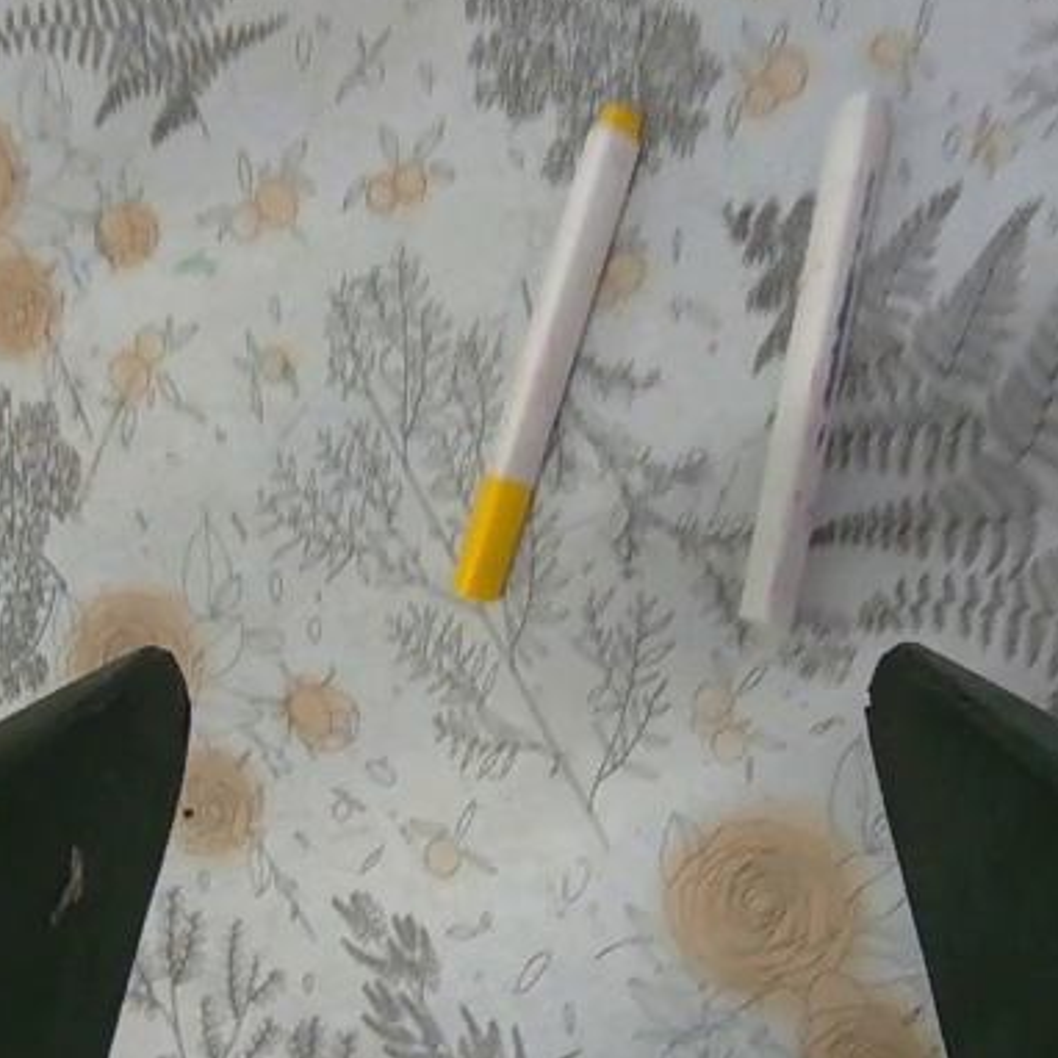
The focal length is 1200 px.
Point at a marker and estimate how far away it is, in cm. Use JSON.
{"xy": [613, 139], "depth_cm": 28.3}
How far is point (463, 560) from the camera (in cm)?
29.0
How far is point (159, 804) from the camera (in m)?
0.138
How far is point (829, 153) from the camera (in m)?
0.277
